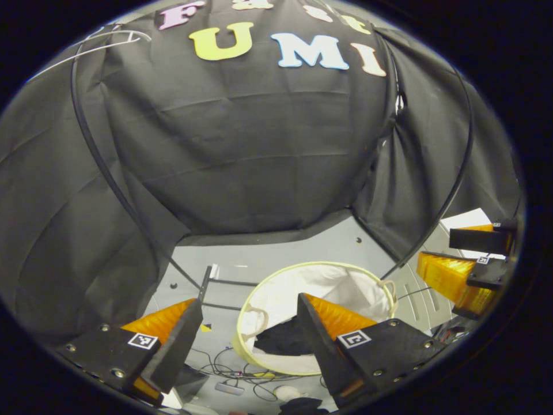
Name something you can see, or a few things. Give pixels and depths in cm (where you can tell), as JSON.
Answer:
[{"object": "black cloth booth wall", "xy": [235, 150], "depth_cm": 82.5}, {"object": "curved black pole", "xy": [98, 157], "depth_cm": 24.3}, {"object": "grey floor", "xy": [282, 253], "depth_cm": 104.7}, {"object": "thin black metal rack leg", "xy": [207, 280], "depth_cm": 92.1}, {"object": "bare white wire hanger", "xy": [88, 51]}]

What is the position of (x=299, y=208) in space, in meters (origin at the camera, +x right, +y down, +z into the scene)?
(0.137, 0.006, 1.094)

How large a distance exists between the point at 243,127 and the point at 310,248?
2.726 feet

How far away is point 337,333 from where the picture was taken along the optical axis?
0.278 feet

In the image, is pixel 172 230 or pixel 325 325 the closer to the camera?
pixel 325 325

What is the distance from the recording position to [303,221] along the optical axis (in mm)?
1168

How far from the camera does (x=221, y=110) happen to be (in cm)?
70.6

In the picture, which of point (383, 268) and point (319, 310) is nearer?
point (319, 310)

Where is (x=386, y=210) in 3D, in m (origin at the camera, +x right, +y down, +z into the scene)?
(0.727, 0.016, 1.051)

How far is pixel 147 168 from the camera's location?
2.512ft

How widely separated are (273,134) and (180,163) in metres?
0.485

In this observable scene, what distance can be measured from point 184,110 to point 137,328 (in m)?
0.906

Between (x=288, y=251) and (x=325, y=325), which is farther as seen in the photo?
(x=288, y=251)

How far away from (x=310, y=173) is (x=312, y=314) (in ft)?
2.987

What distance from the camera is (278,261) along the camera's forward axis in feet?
3.323

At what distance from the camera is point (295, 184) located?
98.8 cm

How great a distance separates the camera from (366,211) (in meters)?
1.111

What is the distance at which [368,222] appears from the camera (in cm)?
112.8
